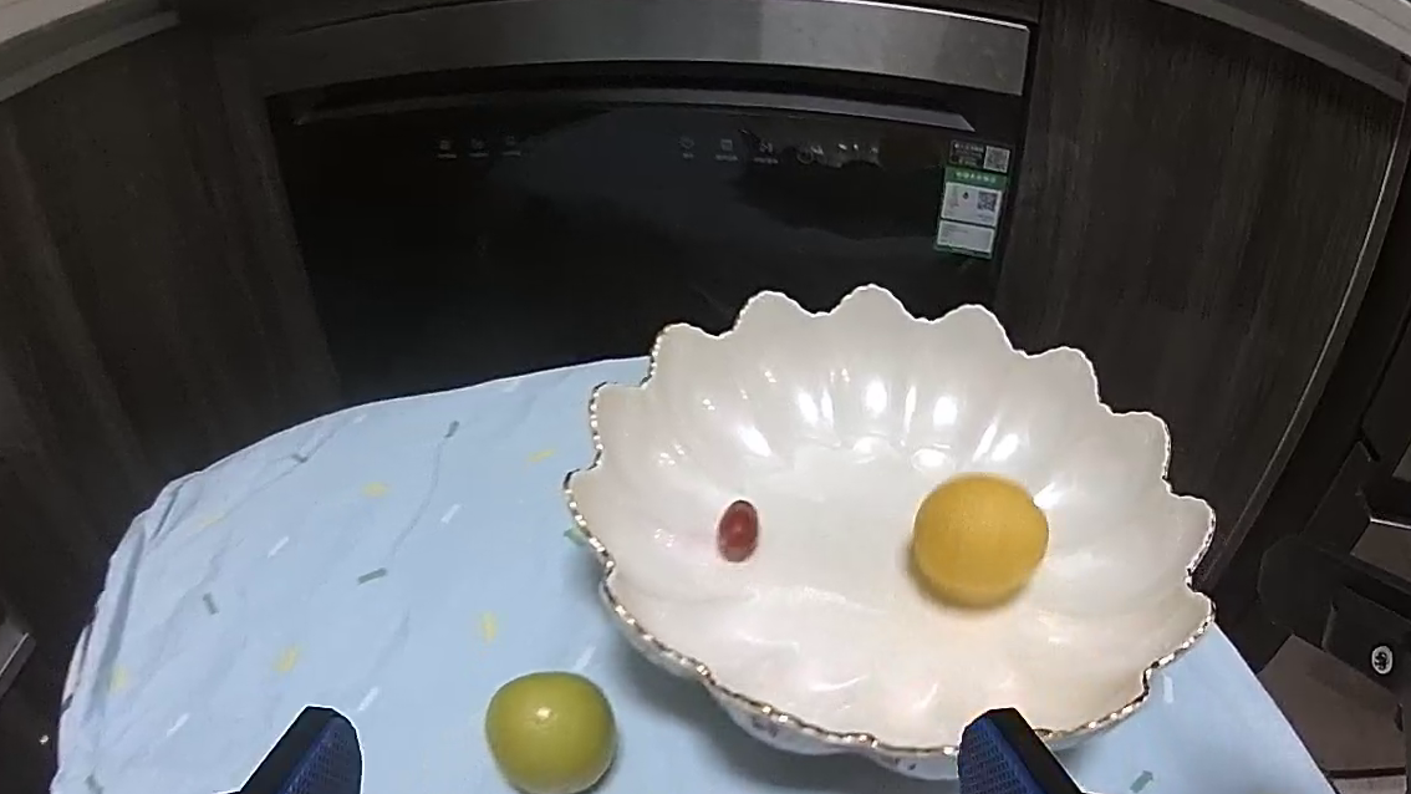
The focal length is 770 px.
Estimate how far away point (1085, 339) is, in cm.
52.5
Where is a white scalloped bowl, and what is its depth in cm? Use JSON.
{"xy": [838, 416], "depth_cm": 40.9}
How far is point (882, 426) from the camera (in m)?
0.406
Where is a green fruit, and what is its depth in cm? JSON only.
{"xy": [546, 719], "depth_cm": 25.9}
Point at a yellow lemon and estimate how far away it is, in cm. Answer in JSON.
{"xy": [982, 534], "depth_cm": 30.2}
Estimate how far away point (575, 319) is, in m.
0.625
